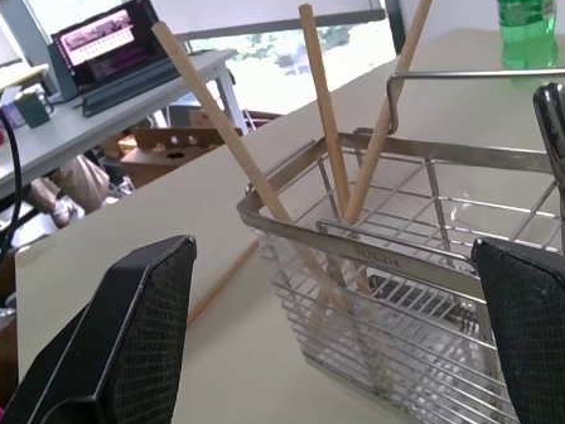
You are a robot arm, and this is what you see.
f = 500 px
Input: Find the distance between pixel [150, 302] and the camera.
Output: 73 mm
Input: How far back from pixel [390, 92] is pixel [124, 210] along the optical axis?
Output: 412 mm
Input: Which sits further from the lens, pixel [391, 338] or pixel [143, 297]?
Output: pixel [391, 338]
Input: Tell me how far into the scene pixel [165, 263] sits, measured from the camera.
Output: 83 mm
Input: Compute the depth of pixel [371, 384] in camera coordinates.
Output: 308 mm
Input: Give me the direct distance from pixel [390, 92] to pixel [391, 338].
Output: 128 mm
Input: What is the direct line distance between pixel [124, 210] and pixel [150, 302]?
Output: 612 mm
